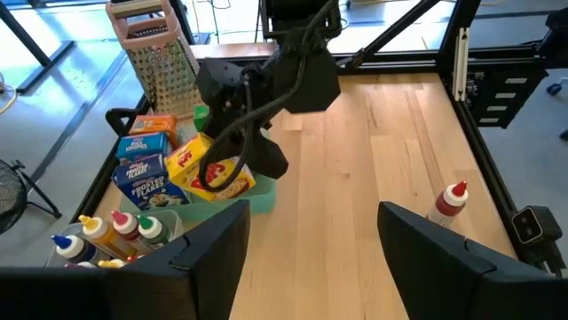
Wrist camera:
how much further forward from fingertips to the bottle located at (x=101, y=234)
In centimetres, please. About 24.8 cm along the axis.
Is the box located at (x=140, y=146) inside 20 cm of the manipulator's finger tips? no
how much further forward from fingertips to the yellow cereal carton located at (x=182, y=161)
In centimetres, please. About 25.7 cm along the axis.
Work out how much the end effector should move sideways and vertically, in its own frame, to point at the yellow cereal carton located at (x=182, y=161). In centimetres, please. It's 14.8 cm to the left and 7.1 cm down.
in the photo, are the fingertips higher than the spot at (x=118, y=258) Yes.
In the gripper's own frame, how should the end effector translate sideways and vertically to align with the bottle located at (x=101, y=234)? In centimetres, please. The sideways and vertical offset from the gripper's axis to the bottle located at (x=101, y=234) is 27.4 cm to the left and 17.8 cm down.
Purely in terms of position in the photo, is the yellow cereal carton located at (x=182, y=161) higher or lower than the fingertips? The yellow cereal carton located at (x=182, y=161) is higher in the photo.
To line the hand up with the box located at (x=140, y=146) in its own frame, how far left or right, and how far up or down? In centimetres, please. The alignment correction needed for the box located at (x=140, y=146) in the gripper's own frame is 24.2 cm to the left and 7.4 cm down.
